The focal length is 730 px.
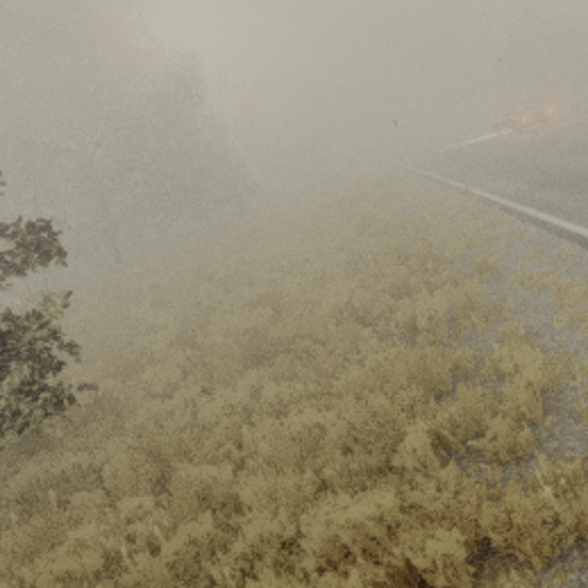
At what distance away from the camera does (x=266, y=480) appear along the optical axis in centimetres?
742

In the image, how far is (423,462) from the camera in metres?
6.32

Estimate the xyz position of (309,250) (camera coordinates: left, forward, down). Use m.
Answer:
(-0.55, 19.76, -1.21)

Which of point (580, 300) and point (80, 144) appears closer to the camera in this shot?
point (580, 300)

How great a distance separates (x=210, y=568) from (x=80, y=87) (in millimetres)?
29891

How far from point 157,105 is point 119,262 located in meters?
7.64

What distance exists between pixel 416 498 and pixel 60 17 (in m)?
31.6

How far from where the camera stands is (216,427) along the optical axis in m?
8.76

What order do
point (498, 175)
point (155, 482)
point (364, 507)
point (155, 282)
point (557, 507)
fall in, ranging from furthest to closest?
point (155, 282) → point (498, 175) → point (155, 482) → point (364, 507) → point (557, 507)

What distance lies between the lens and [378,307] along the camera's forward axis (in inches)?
457

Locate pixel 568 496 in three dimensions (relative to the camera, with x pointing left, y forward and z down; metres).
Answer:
(-1.99, 5.10, 1.45)

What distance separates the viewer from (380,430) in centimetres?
692

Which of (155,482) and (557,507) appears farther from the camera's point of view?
(155,482)

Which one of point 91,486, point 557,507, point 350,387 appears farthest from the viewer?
point 91,486

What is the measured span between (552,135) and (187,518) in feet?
81.4

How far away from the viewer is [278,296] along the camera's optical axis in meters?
15.6

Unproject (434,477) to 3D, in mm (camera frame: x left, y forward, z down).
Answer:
(-1173, 5928, 1476)

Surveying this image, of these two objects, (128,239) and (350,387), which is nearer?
(350,387)

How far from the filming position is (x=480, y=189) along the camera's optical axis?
20.4 metres

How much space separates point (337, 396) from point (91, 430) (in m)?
3.74

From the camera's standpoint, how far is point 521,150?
25.5 meters
